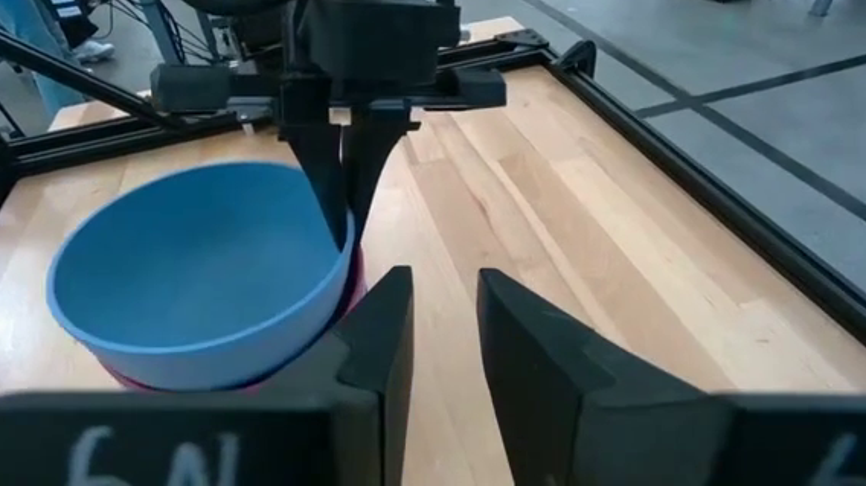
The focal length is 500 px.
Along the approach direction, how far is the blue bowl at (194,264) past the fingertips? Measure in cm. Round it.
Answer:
19
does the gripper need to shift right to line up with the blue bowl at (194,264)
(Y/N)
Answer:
N
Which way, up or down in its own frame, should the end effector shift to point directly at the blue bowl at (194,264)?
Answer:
down
